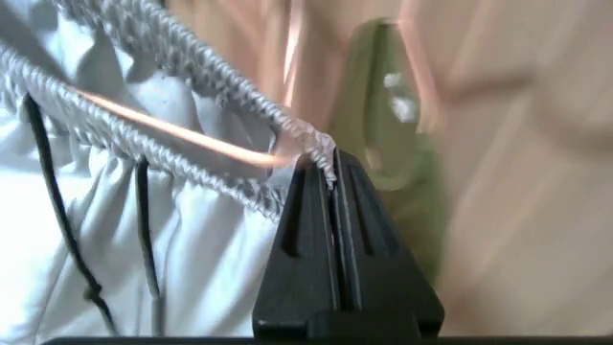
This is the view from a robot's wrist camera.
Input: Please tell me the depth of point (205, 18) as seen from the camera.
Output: 52.4 cm
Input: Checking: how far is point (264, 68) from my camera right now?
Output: 55.1 cm
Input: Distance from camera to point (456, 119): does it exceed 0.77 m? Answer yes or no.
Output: No
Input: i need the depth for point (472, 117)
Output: 39.4 cm
